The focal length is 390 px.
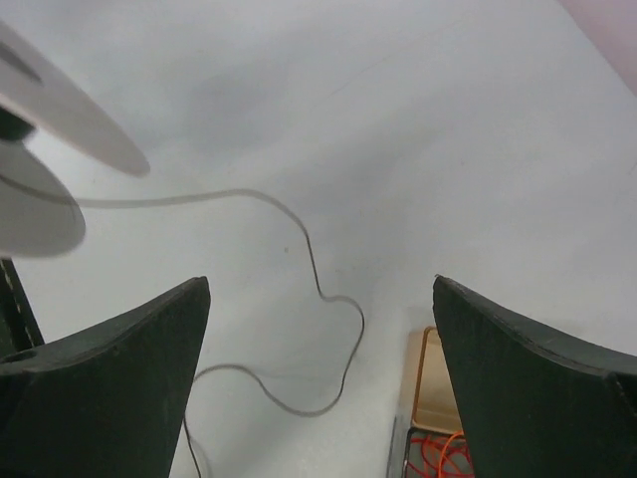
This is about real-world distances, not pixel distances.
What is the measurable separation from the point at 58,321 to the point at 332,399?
0.279m

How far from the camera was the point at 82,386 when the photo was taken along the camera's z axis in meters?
0.072

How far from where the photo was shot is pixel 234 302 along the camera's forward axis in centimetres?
38.8

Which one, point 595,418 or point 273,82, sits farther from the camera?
point 273,82

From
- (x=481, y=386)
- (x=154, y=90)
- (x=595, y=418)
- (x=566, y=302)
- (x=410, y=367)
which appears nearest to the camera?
(x=595, y=418)

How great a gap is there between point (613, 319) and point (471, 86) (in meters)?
0.297

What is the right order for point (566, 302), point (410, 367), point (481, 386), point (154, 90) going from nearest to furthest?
point (481, 386) < point (410, 367) < point (566, 302) < point (154, 90)

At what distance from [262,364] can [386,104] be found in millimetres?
313

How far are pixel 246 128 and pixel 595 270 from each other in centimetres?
40.6

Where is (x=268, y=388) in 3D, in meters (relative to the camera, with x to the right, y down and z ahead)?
(-0.052, 0.140, 0.371)

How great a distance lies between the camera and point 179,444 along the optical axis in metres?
0.357

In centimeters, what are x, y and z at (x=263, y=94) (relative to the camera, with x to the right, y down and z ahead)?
(-6.8, -16.8, 44.0)

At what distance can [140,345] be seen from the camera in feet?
0.309

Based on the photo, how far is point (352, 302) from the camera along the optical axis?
1.286 ft

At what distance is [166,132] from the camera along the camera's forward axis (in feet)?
1.397

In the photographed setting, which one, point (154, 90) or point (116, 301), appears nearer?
point (116, 301)

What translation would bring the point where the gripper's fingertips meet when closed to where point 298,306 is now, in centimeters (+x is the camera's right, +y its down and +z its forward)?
(-2.4, 4.7, 23.9)

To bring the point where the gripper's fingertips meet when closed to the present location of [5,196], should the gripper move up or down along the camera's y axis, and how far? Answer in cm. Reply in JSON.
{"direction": "up", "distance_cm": 4.1}

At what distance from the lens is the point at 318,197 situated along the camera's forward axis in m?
0.415

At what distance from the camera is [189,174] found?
41.6 centimetres

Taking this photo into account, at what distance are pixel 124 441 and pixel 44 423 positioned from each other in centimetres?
2.9

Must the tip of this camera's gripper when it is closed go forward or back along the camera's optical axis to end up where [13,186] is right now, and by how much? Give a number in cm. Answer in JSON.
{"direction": "forward", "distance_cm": 6.8}

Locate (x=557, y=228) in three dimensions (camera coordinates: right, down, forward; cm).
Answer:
(25.4, -1.4, 41.8)

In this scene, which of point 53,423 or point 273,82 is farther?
point 273,82

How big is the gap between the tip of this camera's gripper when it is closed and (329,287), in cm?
24.7

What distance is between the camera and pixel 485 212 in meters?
0.419

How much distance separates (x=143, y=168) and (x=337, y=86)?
0.769 ft
